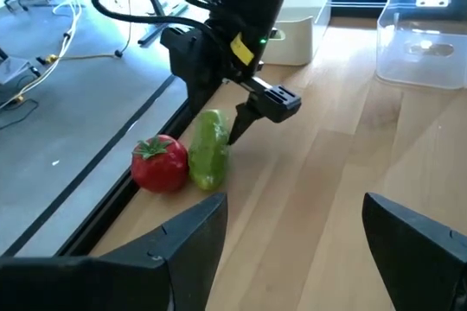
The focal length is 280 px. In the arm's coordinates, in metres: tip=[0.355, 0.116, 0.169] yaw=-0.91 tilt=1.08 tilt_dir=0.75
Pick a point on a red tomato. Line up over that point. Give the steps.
Red tomato: at (158, 162)
Spot straight below the gripper: below the image
Gap right in the image ≈ -0.155 m
Gap up in the image ≈ 0.143 m
Image right, in the arm's axes = (cos(yaw), sin(yaw)) = (cos(-0.91), sin(-0.91)) = (0.614, -0.790)
Image up, in the arm's axes = (-sin(yaw), cos(yaw)) = (0.790, 0.614)
Move = gap right × image right + gap up × image up = -0.155 × (0.614, -0.790) + 0.143 × (0.790, 0.614) = (0.018, 0.210) m
Target = tip + move = (0.355, 0.116) + (0.018, 0.210) = (0.373, 0.326) m
Length of the move = √(0.018² + 0.210²) = 0.211 m
Lined up already (within 0.02 m)? 0.211 ≥ 0.02, so no
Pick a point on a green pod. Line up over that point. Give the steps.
Green pod: at (208, 150)
Spot straight below the gripper: below the image
Gap right in the image ≈ -0.104 m
Gap up in the image ≈ 0.167 m
Image right, in the arm's axes = (cos(yaw), sin(yaw)) = (cos(-0.91), sin(-0.91)) = (0.614, -0.790)
Image up, in the arm's axes = (-sin(yaw), cos(yaw)) = (0.790, 0.614)
Move = gap right × image right + gap up × image up = -0.104 × (0.614, -0.790) + 0.167 × (0.790, 0.614) = (0.068, 0.185) m
Target = tip + move = (0.355, 0.116) + (0.068, 0.185) = (0.423, 0.301) m
Length of the move = √(0.068² + 0.185²) = 0.197 m
Lined up already (within 0.02 m)? 0.197 ≥ 0.02, so no
